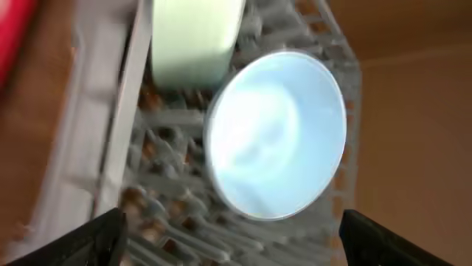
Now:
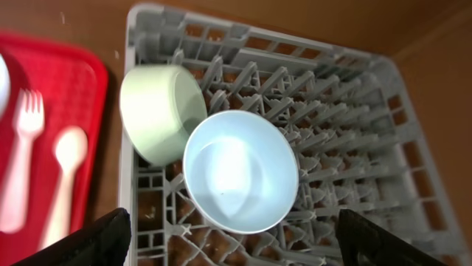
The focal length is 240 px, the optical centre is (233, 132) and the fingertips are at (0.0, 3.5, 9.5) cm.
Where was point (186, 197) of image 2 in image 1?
[161, 139]
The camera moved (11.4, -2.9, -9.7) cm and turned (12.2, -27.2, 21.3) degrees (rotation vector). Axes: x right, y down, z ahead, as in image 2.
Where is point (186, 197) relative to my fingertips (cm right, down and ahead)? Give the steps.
Match in image 1: (161, 139)
Lens distortion: small
Corrected for the turn = (161, 139) rotated by (-12.2, 27.2, -21.3) degrees = (292, 195)
Disparity in x = 292 − 186 = 106 px
Pixels from centre = 292 − 233 = 59 px
Depth = (focal length × move right − pixels from centre × move ahead) / disparity = (240 × 11.4 − 59 × (-9.7)) / 106 = (2736 − (-572.3)) / 106 = 3308.3 / 106 = 31.2 cm
Right of the camera = (x − centre x) × depth / focal length = (186 − 233) × 31.2 / 240 = -6.1 cm
Down from the camera = (y − centre y) × depth / focal length = (197 − 132) × 31.2 / 240 = 8.4 cm
Offset = (right, down, depth) − fingertips = (-6.1, 8.4, 31.2) − (0.0, 3.5, 9.5) = (-6.1, 4.9, 21.7) cm
If I closed now, would that point be between the fingertips? no
